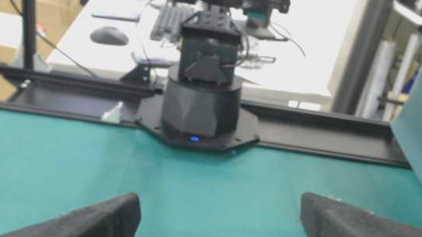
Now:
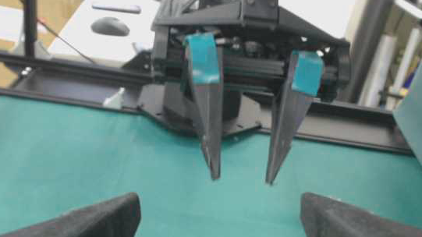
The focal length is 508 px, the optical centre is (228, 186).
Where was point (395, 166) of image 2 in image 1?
[392, 179]
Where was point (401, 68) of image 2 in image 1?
[400, 74]
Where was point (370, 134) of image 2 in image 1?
[367, 146]
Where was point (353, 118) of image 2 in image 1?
[351, 129]
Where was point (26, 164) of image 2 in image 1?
[25, 181]
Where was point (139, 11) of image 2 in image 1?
[138, 19]
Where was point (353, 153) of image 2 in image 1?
[351, 167]
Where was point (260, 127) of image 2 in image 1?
[257, 140]
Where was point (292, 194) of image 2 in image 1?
[289, 209]
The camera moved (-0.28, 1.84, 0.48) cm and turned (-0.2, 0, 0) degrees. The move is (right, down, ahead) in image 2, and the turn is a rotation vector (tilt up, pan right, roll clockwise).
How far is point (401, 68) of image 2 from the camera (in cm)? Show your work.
Same point in image 1: (400, 74)
Lens distortion: small
With the camera's turn undone = (400, 74) rotated by (0.2, 0, 0) degrees = (400, 72)
Shift in y = 72 - 68 = 4 px, too small to triangulate
Depth ≈ 249.2 cm
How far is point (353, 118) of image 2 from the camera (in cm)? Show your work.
Same point in image 1: (351, 129)
Lens distortion: small
With the camera's turn undone = (351, 129) rotated by (0.2, 0, 0) degrees = (351, 127)
Shift in y = 127 - 118 = 9 px, too small to triangulate
Depth ≈ 97.1 cm
